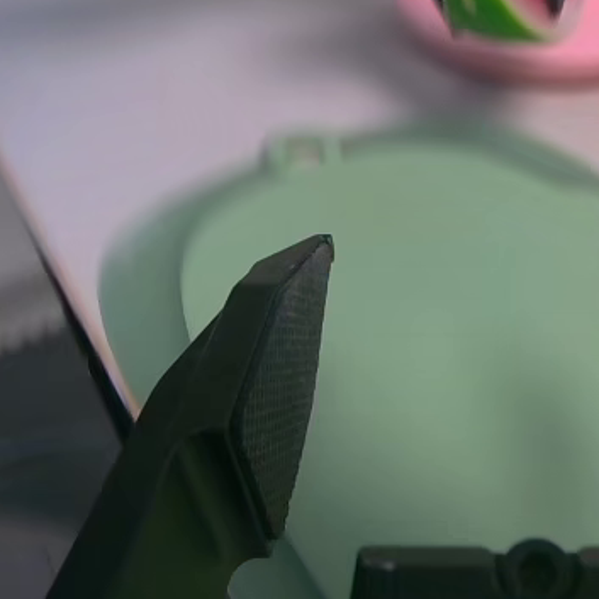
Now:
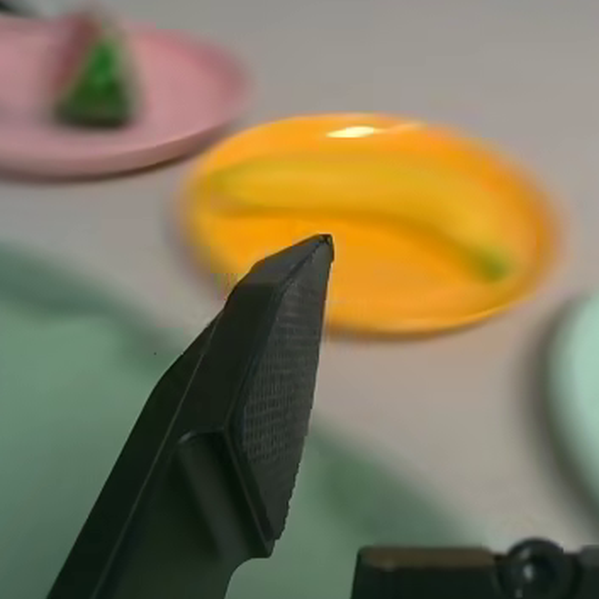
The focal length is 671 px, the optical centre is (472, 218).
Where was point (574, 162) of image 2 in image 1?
out of view
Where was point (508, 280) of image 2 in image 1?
out of view
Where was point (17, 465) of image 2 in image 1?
[570, 293]
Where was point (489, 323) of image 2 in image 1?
out of view
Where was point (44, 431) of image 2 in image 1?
[583, 272]
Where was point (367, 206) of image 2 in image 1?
out of view
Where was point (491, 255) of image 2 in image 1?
out of view
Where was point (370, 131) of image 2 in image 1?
out of view
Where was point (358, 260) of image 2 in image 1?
out of view
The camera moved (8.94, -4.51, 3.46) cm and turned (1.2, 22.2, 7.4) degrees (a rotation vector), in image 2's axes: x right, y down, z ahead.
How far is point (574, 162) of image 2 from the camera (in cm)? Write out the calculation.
In image 1: out of view, so can't triangulate
Estimated depth ≈ 45.5 cm
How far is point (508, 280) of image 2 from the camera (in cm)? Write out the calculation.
In image 1: out of view, so can't triangulate
Estimated depth ≈ 32.4 cm
